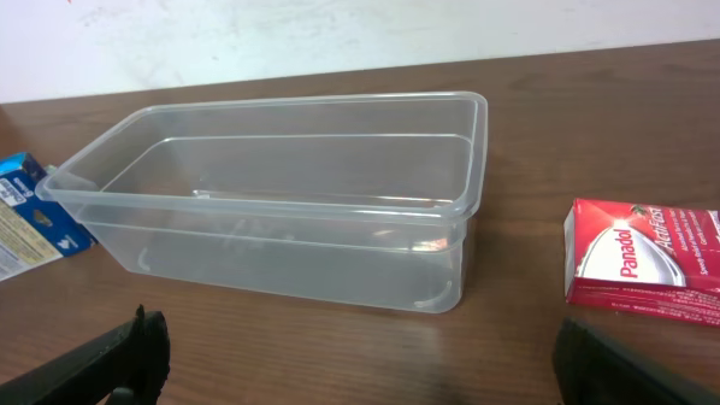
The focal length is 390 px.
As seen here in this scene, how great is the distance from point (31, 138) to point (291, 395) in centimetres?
69.3

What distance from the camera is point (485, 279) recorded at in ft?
0.882

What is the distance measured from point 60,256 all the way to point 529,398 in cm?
41.4

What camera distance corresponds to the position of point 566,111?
0.406 meters

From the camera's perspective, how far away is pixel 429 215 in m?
0.183

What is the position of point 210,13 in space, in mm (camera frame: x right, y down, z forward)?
(-229, -288, 594)

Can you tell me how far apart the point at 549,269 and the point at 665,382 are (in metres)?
0.213

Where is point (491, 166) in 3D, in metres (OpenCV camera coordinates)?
(0.122, -0.033, 0.361)

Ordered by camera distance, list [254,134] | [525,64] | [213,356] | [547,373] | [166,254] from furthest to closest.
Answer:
[525,64]
[254,134]
[166,254]
[213,356]
[547,373]

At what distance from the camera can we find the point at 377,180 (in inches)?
13.14

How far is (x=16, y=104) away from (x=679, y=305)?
3.649 feet

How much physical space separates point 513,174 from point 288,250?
217 mm

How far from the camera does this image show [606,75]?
0.446 m

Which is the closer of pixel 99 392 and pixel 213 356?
pixel 99 392

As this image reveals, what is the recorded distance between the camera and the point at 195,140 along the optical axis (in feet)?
1.130

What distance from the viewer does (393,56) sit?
1.868ft

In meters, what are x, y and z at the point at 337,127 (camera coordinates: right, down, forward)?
(-0.017, -0.059, 0.306)

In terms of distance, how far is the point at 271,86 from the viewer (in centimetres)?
61.2

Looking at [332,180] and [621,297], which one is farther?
[332,180]

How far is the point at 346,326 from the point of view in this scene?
0.858 feet

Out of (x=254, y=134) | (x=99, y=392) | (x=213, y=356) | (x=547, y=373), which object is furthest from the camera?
(x=254, y=134)

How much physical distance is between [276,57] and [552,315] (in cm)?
54.2

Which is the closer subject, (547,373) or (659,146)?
(547,373)
